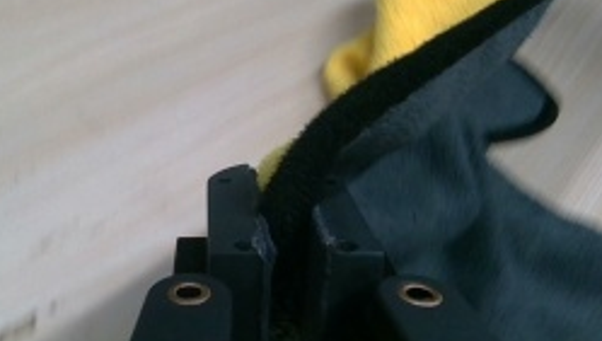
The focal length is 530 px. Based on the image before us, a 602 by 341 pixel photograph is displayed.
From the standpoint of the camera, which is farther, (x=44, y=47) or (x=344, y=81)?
(x=344, y=81)

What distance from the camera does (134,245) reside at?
0.192 meters

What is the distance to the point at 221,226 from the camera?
8.6 cm

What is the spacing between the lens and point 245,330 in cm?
8.0

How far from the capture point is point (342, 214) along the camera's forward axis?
0.091 metres

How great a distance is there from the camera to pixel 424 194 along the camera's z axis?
25.1 centimetres

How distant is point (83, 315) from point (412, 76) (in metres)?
0.130

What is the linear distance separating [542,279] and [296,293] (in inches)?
7.26

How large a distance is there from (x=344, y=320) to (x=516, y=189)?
8.51 inches

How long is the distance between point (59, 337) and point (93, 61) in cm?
14.2

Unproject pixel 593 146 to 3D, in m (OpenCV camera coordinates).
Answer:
(0.168, -0.014, 0.332)

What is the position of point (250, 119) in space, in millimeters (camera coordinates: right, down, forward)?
(-26, -25, 257)

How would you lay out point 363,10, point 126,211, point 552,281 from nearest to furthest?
point 126,211, point 552,281, point 363,10

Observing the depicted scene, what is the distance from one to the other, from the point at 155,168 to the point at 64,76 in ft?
0.227

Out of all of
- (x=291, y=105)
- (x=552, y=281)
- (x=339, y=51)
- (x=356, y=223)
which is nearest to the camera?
(x=356, y=223)

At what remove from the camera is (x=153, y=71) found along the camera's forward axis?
259mm

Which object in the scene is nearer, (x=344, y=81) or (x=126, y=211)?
(x=126, y=211)

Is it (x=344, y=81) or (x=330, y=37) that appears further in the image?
(x=330, y=37)

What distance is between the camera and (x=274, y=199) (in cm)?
9.6

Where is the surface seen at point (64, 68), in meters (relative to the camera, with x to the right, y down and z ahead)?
(-0.114, -0.049, 0.240)

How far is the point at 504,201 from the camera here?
26.4cm

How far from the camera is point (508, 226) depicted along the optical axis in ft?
0.833
